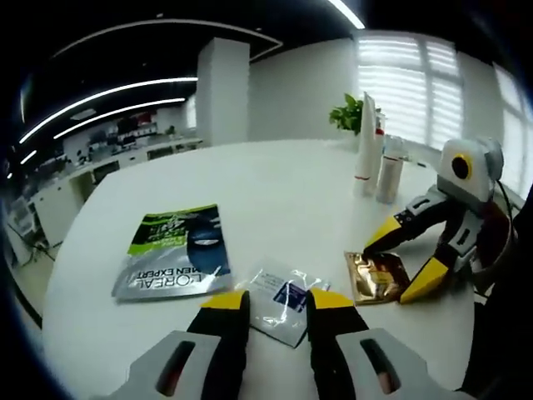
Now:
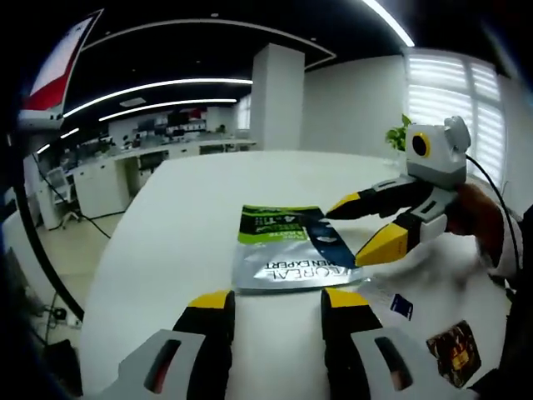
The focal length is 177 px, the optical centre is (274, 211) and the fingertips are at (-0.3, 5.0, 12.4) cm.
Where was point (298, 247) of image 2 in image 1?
[173, 254]
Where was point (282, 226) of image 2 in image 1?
[169, 232]
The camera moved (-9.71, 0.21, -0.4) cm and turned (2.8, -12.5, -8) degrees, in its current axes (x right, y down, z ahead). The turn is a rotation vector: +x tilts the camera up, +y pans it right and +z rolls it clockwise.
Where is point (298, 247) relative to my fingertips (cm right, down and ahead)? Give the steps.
Match in image 1: (173, 254)
Lens distortion: too large to triangulate
Depth: about 17.5 cm
Right of the camera = (x - centre x) * depth / focal length = (298 - 274) * 17.5 / 177 = 2.4 cm
Down from the camera = (y - centre y) * depth / focal length = (247 - 211) * 17.5 / 177 = 3.6 cm
Offset = (right, down, depth) - fingertips = (2.4, 3.6, 17.5) - (-0.3, 5.0, 12.4) = (2.7, -1.4, 5.1) cm
Is that point where the fingertips would close? no
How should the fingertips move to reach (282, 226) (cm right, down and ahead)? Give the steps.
Match in image 1: (169, 232)
Lens distortion: too large to triangulate
Depth: about 21.2 cm
Right of the camera = (x - centre x) * depth / focal length = (282 - 274) * 21.2 / 177 = 1.0 cm
Down from the camera = (y - centre y) * depth / focal length = (226 - 211) * 21.2 / 177 = 1.8 cm
Offset = (right, down, depth) - fingertips = (1.0, 1.8, 21.2) - (-0.3, 5.0, 12.4) = (1.3, -3.2, 8.8) cm
Is that point where the fingertips would close? no
